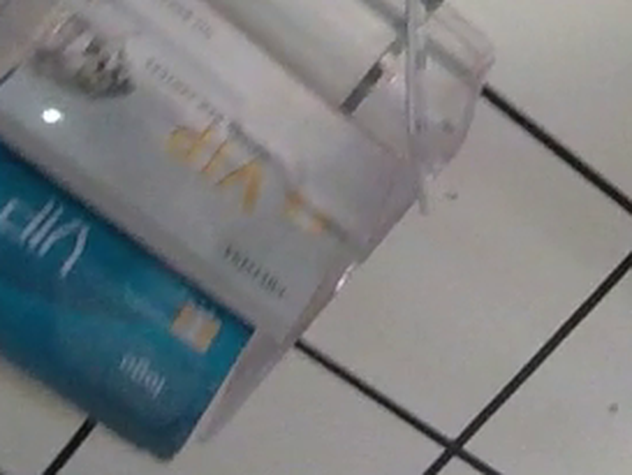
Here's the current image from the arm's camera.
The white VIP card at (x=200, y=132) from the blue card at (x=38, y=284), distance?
5.1 cm

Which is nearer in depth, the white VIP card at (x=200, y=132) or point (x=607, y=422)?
The white VIP card at (x=200, y=132)

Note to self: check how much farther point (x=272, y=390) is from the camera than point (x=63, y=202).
8.2 cm

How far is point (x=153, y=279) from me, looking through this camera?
22.9 cm

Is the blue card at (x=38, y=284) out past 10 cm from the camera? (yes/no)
Yes

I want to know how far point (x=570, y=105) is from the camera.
26.0 cm

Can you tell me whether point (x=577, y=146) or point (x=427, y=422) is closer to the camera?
Point (x=577, y=146)

